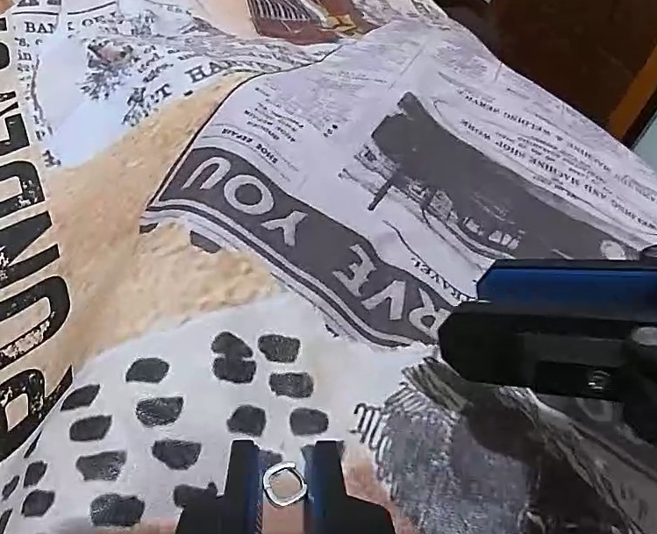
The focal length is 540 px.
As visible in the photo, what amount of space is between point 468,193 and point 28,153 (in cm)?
18.4

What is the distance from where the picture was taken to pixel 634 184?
0.263 metres

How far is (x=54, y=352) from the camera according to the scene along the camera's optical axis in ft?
0.472

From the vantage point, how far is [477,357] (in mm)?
115

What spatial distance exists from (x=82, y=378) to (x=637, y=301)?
5.31 inches

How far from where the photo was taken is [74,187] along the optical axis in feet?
0.628

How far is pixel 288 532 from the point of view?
0.099 meters

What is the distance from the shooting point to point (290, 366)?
0.422 ft

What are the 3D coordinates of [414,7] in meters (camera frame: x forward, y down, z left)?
(0.441, -0.234, -0.079)

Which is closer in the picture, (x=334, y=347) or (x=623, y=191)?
(x=334, y=347)

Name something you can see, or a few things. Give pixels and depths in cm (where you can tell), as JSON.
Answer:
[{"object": "small silver ring", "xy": [284, 486]}, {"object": "printed bedspread", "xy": [462, 199], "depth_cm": 21.0}]

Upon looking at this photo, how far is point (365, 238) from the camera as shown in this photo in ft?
0.548

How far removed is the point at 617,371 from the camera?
0.087 meters

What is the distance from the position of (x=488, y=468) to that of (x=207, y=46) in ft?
0.784

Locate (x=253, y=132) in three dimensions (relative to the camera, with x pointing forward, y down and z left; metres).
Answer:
(0.181, -0.047, 0.025)

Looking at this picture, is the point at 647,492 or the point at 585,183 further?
the point at 585,183

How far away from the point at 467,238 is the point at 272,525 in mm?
127

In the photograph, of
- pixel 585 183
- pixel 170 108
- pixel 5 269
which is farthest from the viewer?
pixel 585 183
